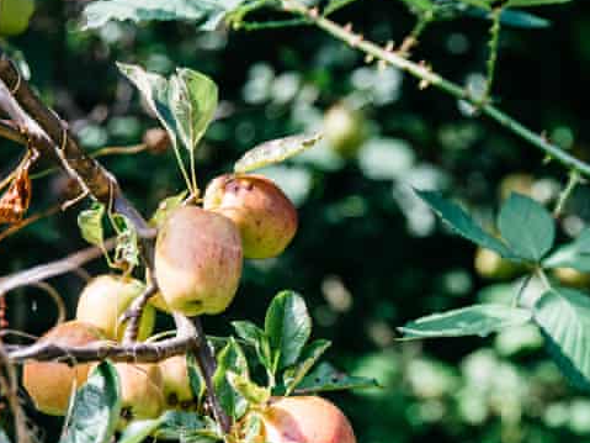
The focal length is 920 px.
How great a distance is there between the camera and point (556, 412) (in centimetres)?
236

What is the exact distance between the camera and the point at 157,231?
2.22 feet

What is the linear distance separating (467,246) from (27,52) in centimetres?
110

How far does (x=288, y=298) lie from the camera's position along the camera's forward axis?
28.1 inches

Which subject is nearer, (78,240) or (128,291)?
(128,291)

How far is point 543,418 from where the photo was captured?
7.70 feet

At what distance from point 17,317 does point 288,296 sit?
73 cm

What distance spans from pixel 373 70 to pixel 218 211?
1.30m

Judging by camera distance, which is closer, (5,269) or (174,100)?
(174,100)

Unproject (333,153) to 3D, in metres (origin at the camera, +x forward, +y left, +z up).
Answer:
(1.96, -0.08, 0.14)

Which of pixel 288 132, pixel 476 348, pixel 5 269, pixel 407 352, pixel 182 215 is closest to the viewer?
pixel 182 215

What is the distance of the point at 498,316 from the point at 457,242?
4.19 feet

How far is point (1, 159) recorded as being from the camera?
4.90 ft

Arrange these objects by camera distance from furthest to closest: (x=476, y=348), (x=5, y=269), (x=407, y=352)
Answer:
(x=407, y=352) → (x=476, y=348) → (x=5, y=269)

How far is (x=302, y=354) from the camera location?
0.77 meters

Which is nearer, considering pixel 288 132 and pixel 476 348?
pixel 288 132

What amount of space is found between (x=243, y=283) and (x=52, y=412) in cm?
73

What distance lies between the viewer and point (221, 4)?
0.95 metres

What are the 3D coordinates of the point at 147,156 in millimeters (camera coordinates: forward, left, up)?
(1584, 246, 108)

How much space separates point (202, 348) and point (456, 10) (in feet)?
1.91

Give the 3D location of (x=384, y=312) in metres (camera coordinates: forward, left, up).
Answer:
(1.90, -0.19, -0.19)

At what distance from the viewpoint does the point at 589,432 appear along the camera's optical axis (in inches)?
85.5

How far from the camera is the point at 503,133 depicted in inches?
80.7
